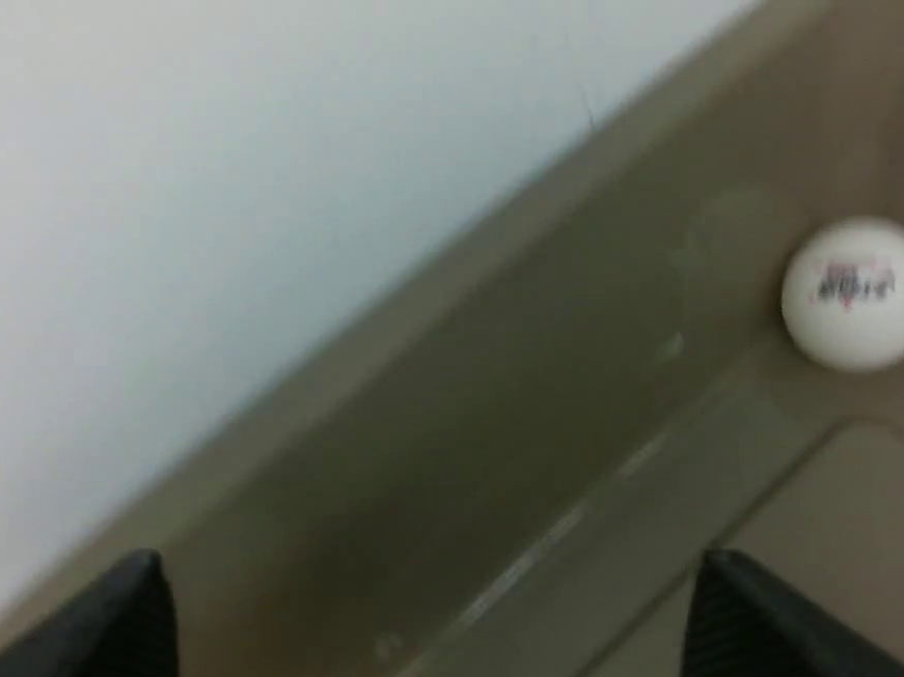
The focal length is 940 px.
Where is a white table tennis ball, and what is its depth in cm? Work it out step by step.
Position in the image: (859, 281)
Endpoints: (859, 217), (859, 371)
Apparent size = 371 - 217 = 154 px
Physical size ≈ 4.7 cm
Depth = focal length × physical size / apparent size = 940 × 4.7 / 154 = 28.7 cm
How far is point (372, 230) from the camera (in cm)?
20.8
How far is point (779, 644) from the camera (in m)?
0.094
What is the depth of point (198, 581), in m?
0.199
